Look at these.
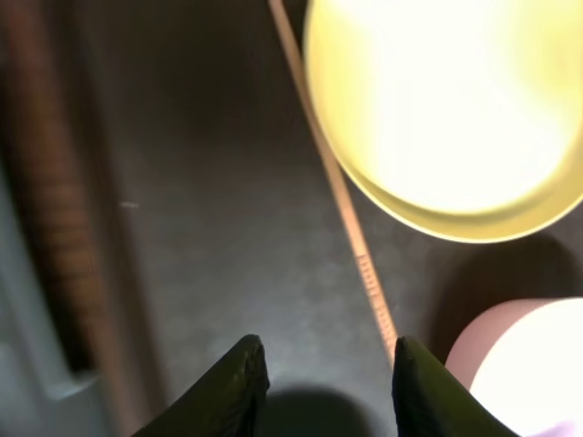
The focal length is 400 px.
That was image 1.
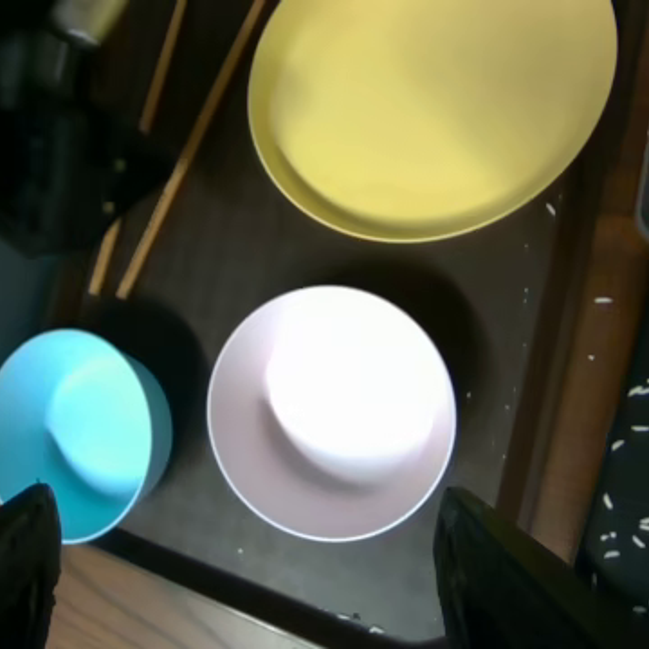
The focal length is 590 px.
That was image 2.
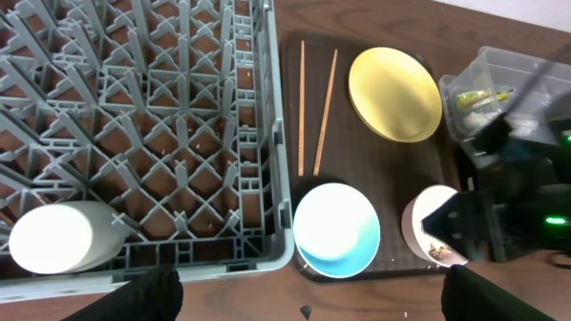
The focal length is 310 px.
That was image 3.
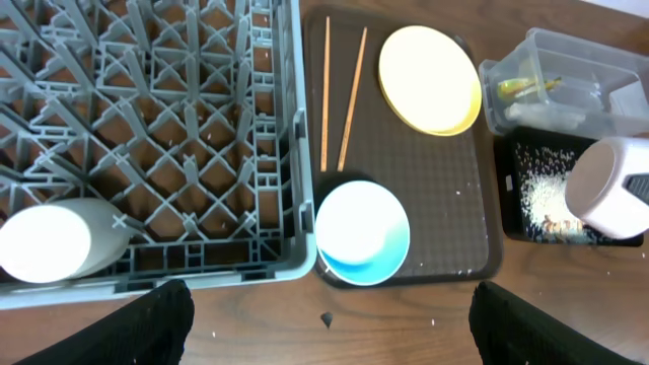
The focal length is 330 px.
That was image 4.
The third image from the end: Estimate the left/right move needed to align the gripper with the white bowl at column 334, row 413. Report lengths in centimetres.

Just about 4.9 centimeters right.

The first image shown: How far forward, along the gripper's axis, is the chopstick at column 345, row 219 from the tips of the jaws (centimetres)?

12.0 centimeters more.

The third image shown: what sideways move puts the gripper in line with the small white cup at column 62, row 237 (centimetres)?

Around 20.4 centimeters left.

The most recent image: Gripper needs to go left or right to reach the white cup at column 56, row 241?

From what I can see, left.

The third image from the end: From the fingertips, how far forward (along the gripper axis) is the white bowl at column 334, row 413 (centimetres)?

The white bowl at column 334, row 413: 19.4 centimeters.

